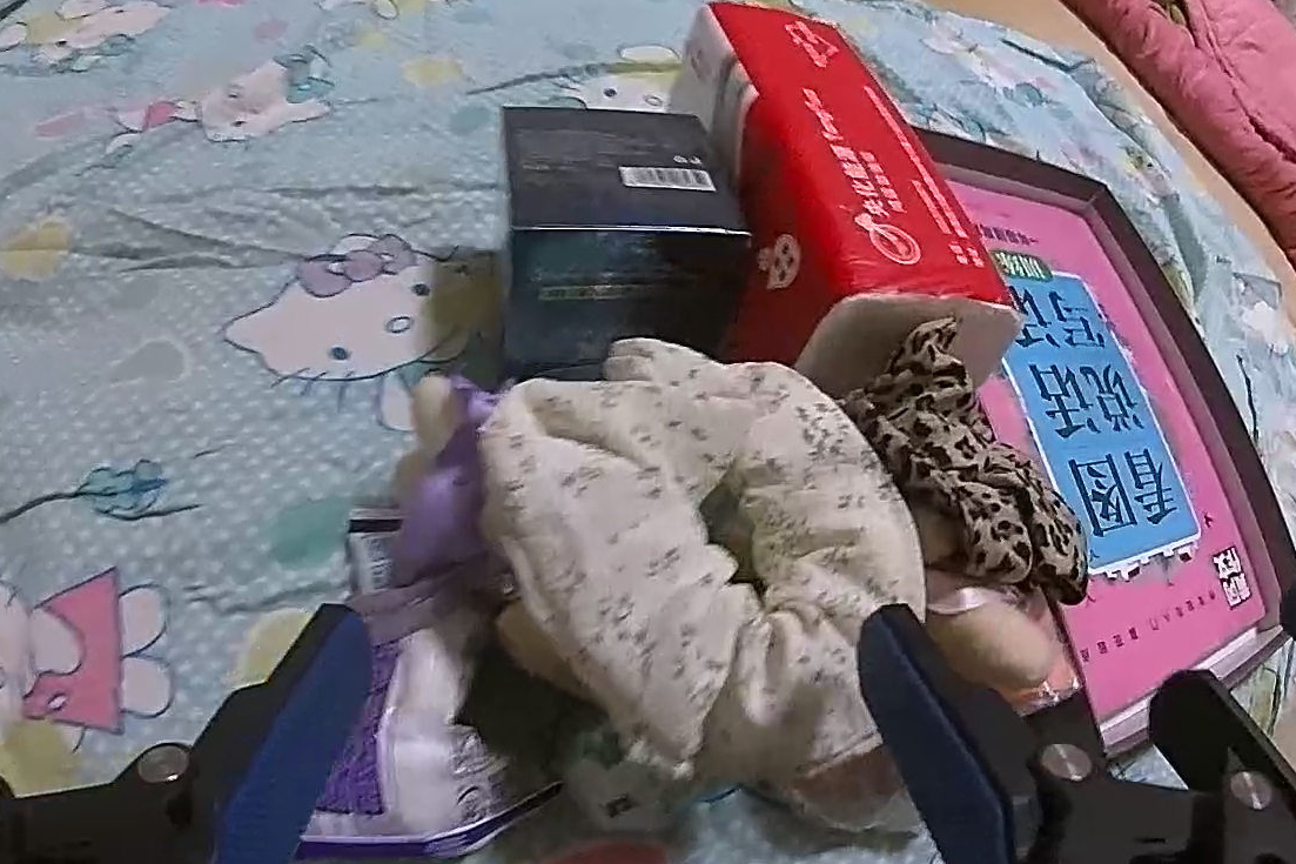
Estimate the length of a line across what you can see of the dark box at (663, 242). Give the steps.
True span ≈ 7.2 cm
Opposite edges: (509, 242), (747, 242)
Span in the image = 747 − 509 = 238 px
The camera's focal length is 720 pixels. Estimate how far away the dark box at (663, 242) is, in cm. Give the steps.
Depth = focal length × true span / span in the image = 720 × 7.2 / 238 = 21.8 cm
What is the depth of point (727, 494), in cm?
15.9
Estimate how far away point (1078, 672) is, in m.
0.186
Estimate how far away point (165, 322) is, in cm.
22.0
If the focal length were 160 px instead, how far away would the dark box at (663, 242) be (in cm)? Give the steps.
Depth = focal length × true span / span in the image = 160 × 7.2 / 238 = 4.8 cm
